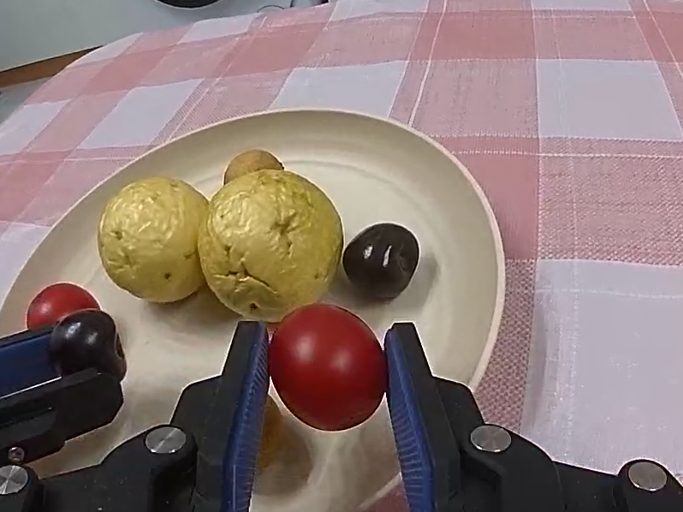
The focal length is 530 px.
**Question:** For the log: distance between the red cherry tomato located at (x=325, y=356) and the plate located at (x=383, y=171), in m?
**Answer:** 0.115

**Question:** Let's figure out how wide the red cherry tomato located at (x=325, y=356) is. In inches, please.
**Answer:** 1.0

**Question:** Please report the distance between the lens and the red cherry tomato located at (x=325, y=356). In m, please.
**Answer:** 0.111

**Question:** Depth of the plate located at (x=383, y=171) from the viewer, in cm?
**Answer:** 21.3

